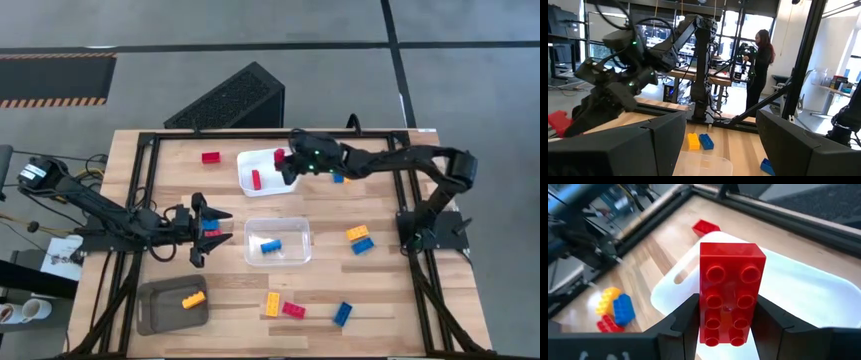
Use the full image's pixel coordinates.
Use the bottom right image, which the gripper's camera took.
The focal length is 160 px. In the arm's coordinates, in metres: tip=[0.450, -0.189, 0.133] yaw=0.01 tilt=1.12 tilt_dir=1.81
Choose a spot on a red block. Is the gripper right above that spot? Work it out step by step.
Red block: at (731, 282)
Going straight down, the gripper lands at: (758, 350)
Error right in the picture ≈ 0.015 m (measured parallel to the ground, though from here the point appears left of the landing spot)
Error up in the picture ≈ -0.008 m (measured parallel to the ground, though from here the point appears above the landing spot)
Picture right, in the arm's axes = (cos(yaw), sin(yaw)) = (cos(0.01), sin(0.01)) = (1.000, 0.010)
Picture up, in the arm's axes = (-sin(yaw), cos(yaw)) = (-0.010, 1.000)
Move = error right * picture right + error up * picture up = 0.015 * (1.000, 0.010) + (-0.008) * (-0.010, 1.000) = (0.015, -0.008) m
Goal = tip + move = (0.450, -0.189) + (0.015, -0.008) = (0.465, -0.197) m
Distance to move = sqrt(0.015^2 + (-0.008)^2) = 0.017 m
Lined up (within 0.02 m)? 0.017 < 0.02, so yes
